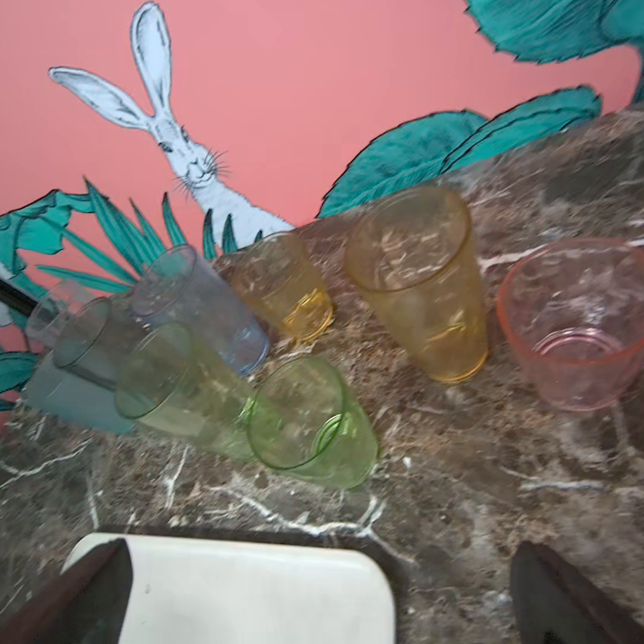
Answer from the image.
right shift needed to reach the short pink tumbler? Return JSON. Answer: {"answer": true}
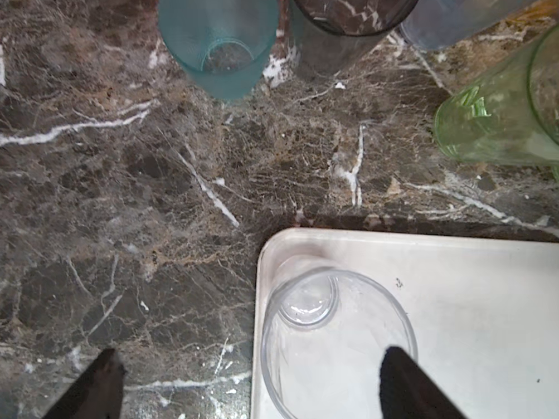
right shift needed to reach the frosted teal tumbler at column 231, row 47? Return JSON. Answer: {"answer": false}
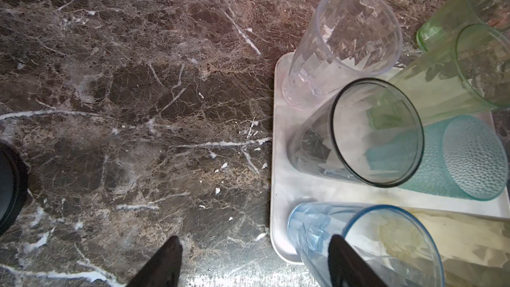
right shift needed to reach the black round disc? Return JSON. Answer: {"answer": false}
